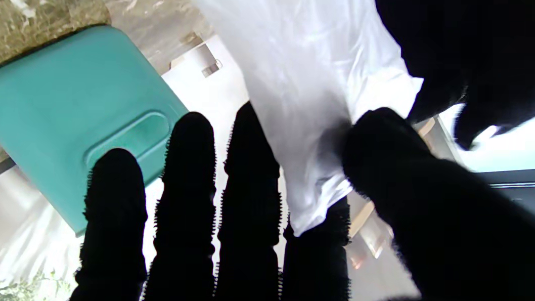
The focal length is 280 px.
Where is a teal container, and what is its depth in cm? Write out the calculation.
Pixel: (78, 101)
Edge pixels: (20, 169), (149, 63)
Size in the image = sqrt((149 - 20)^2 + (169 - 63)^2) = 167 px
Physical size ≈ 14.6 cm
Distance = focal length * physical size / size in the image = 280 * 14.6 / 167 = 24.5 cm
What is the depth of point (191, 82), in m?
0.663
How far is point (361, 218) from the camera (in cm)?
81.7
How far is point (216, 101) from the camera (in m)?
0.686
